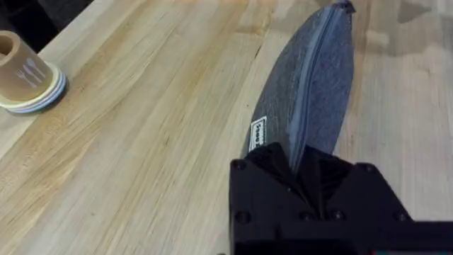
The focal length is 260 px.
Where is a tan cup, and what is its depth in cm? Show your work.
Location: (25, 73)
Endpoints: (26, 44), (26, 100)
Apparent size = 100 - 44 = 56 px
Real size ≈ 6.5 cm
Distance = focal length * real size / apparent size = 260 * 6.5 / 56 = 30.2 cm
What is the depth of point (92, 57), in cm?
37.4
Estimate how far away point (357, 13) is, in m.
0.385
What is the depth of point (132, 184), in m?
0.264
